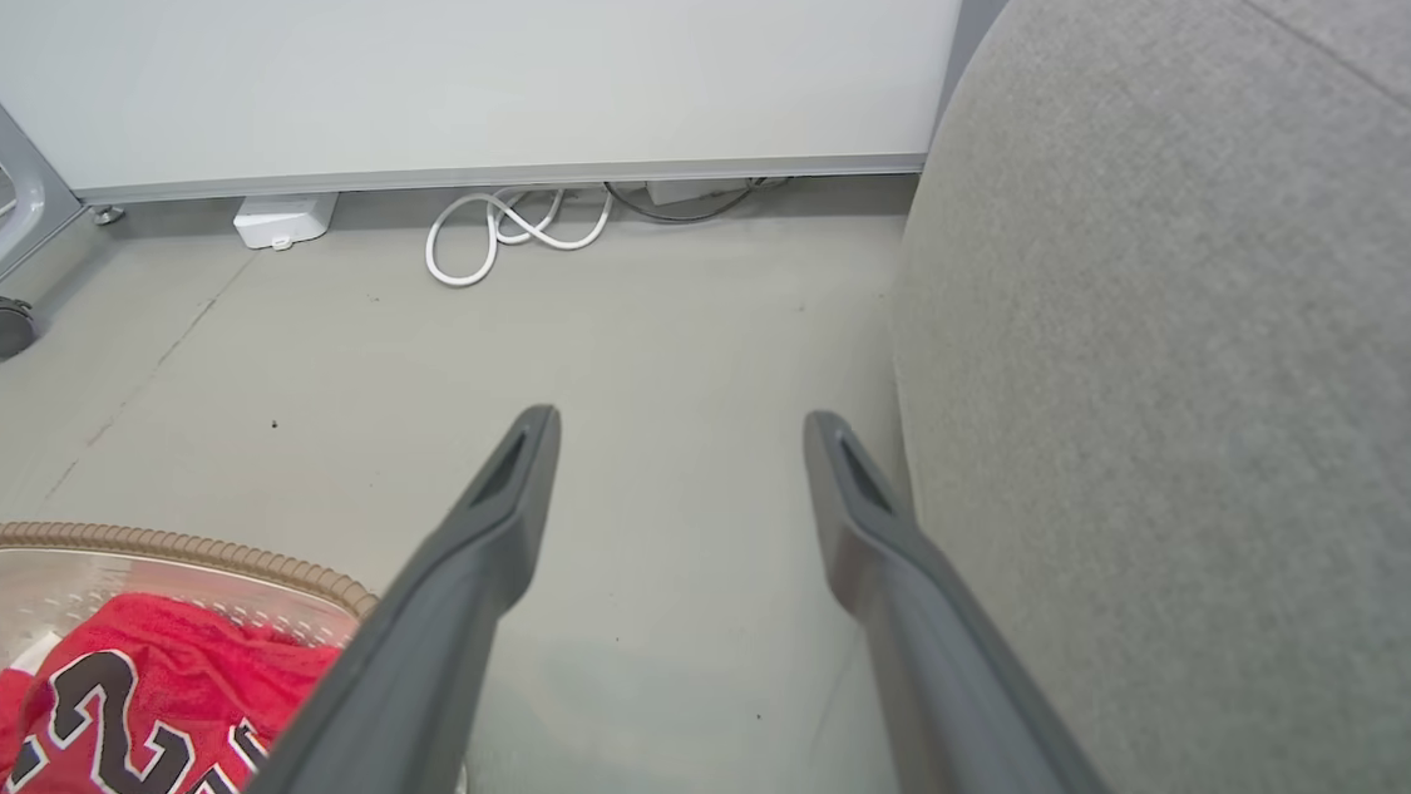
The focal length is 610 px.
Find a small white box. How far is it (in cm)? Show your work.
Location: (284, 217)
Opposite edges: (233, 224), (330, 220)
Apparent size = sqrt((330 - 233)^2 + (224 - 220)^2) = 97 px
True size: about 10.2 cm
Distance from the camera = focal length * true size / apparent size = 610 * 10.2 / 97 = 64.1 cm
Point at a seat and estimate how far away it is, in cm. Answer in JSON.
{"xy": [1205, 389], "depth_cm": 12.0}
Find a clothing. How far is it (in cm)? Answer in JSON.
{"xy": [141, 701], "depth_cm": 27.6}
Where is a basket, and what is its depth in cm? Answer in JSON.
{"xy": [141, 538], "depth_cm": 26.7}
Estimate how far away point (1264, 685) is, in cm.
9.7
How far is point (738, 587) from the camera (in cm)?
40.2
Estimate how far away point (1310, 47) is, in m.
0.12
